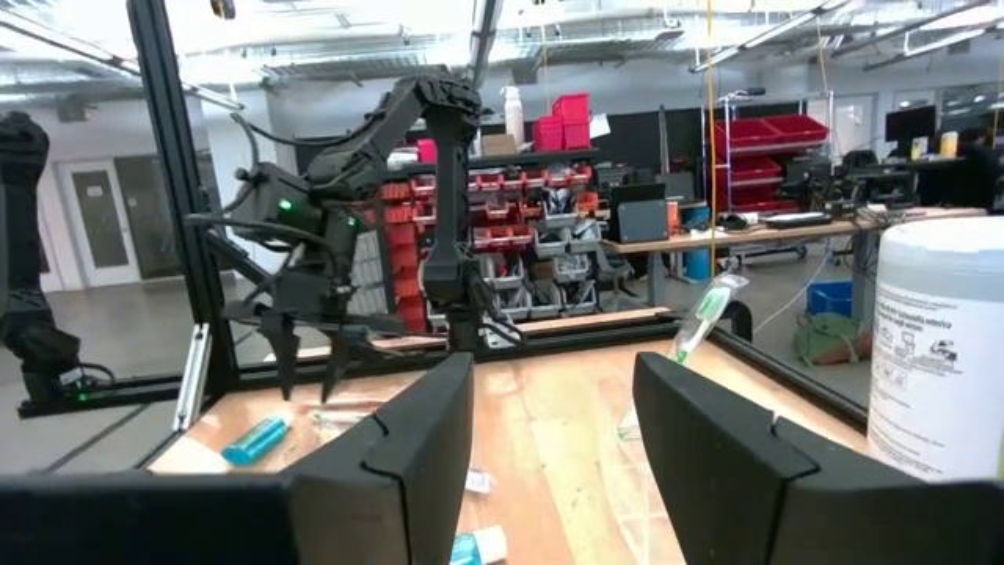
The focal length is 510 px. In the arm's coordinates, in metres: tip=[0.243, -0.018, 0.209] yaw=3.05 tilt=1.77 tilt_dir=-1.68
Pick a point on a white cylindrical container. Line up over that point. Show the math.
White cylindrical container: pixel (935, 407)
Where the gripper would land: below the image
Gap right in the image ≈ 0.218 m
Gap up in the image ≈ 0.156 m
Image right, in the arm's axes = (cos(yaw), sin(yaw)) = (cos(3.05), sin(3.05)) = (-0.996, 0.091)
Image up, in the arm's axes = (-sin(yaw), cos(yaw)) = (-0.091, -0.996)
Move = gap right * image right + gap up * image up = 0.218 * (-0.996, 0.091) + 0.156 * (-0.091, -0.996) = (-0.231, -0.136) m
Target = tip + move = (0.243, -0.018) + (-0.231, -0.136) = (0.012, -0.154) m
Length of the move = sqrt((-0.231)^2 + (-0.136)^2) = 0.268 m
Lined up to begin with (within 0.02 m)? 0.268 >= 0.02, so no
